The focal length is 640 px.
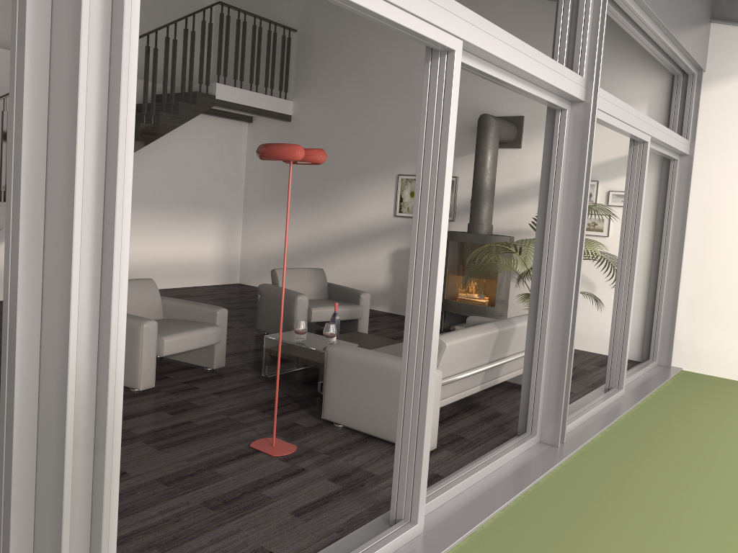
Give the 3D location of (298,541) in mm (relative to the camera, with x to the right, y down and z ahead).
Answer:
(-310, 1268, 2790)

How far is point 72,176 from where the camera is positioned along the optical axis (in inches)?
55.3

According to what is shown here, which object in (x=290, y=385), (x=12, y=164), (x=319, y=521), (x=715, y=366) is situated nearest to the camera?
(x=12, y=164)

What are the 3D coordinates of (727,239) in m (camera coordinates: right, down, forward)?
(3.59, -0.12, 6.40)

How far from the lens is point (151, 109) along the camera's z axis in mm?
8053

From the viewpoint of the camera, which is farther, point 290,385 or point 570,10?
point 290,385

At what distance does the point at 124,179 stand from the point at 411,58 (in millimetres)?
7578

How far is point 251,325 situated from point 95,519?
5.88m

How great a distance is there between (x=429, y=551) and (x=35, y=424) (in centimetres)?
185

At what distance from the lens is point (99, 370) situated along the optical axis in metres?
1.53

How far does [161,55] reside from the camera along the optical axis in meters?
10.3

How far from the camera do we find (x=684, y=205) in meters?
6.54

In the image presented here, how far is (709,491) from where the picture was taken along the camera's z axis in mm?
3639

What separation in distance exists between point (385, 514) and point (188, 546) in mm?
913

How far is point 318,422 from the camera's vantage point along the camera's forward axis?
170 inches

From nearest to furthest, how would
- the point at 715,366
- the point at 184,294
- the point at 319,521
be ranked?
the point at 319,521 < the point at 715,366 < the point at 184,294

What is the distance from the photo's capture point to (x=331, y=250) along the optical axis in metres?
9.55

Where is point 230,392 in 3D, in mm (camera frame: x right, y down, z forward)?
(-1046, 1064, 4813)

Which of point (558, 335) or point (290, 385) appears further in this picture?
point (290, 385)

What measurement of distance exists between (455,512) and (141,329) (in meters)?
2.61

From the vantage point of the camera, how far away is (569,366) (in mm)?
4154

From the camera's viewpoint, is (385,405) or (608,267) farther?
(608,267)

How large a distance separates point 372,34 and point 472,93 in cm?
189
